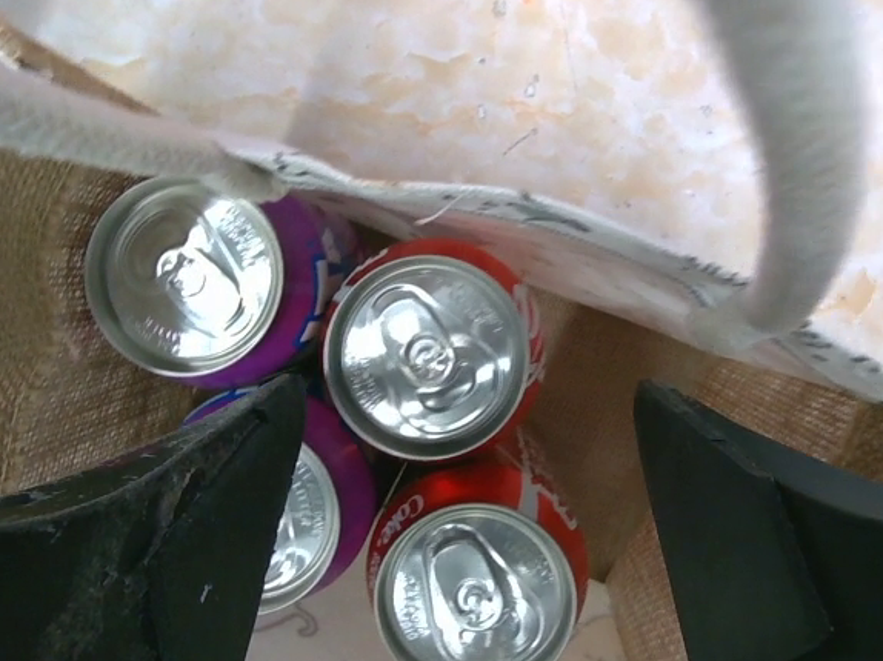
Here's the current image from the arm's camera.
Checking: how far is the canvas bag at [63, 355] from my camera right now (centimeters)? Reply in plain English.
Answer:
The canvas bag at [63, 355] lies at roughly 15.1cm from the camera.
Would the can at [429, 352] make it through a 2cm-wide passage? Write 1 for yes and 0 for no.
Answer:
0
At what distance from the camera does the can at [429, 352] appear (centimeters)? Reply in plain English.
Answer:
The can at [429, 352] sits 15.8cm from the camera.
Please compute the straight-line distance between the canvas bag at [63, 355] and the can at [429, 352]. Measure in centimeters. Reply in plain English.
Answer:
The actual distance between the canvas bag at [63, 355] and the can at [429, 352] is close to 9.2cm.
